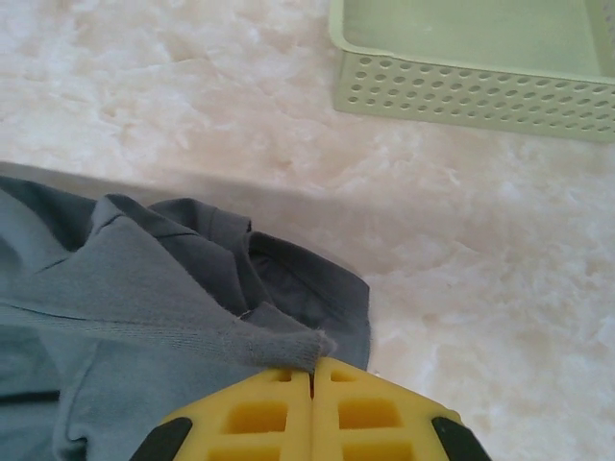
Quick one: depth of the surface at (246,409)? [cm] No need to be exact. 7
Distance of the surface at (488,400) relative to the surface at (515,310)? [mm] 71
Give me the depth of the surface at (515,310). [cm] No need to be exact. 29
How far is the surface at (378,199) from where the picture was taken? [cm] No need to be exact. 31
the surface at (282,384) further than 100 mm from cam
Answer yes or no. No.
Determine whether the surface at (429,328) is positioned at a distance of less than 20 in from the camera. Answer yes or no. Yes.
